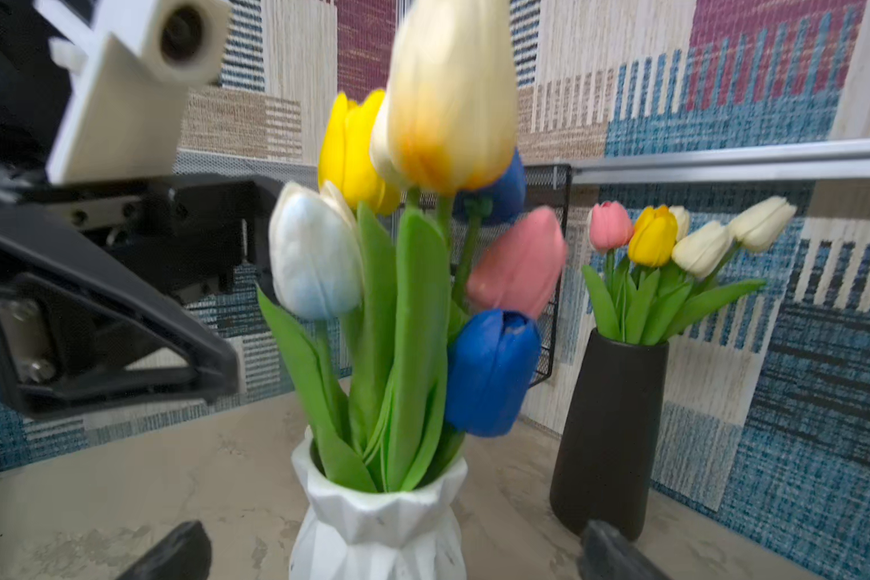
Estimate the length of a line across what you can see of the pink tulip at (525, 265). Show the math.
Real size ≈ 2.9 cm
Edge pixels: (490, 245), (556, 283)
Size in pixels = √((556 - 490)² + (283 - 245)²) = 76 px
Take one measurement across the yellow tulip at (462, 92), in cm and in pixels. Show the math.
Real size ≈ 3.1 cm
Edge pixels: (389, 92), (516, 92)
Size in pixels = 516 - 389 = 127 px
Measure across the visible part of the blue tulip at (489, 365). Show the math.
Real size ≈ 4.2 cm
Edge pixels: (465, 431), (510, 311)
Size in pixels = √((510 - 465)² + (431 - 311)²) = 128 px
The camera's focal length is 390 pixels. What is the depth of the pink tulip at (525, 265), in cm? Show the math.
Depth = focal length · real size / size in pixels = 390 · 2.9 / 76 = 14.9 cm
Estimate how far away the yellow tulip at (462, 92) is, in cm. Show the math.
Depth = focal length · real size / size in pixels = 390 · 3.1 / 127 = 9.5 cm
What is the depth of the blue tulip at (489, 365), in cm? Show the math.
Depth = focal length · real size / size in pixels = 390 · 4.2 / 128 = 12.8 cm
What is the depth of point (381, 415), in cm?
13.9
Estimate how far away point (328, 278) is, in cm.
12.4
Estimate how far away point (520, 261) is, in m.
0.15
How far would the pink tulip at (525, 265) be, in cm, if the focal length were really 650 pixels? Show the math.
Depth = focal length · real size / size in pixels = 650 · 2.9 / 76 = 24.8 cm
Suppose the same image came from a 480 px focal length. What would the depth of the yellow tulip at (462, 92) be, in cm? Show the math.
Depth = focal length · real size / size in pixels = 480 · 3.1 / 127 = 11.7 cm
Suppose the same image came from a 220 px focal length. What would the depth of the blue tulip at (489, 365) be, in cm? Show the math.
Depth = focal length · real size / size in pixels = 220 · 4.2 / 128 = 7.2 cm
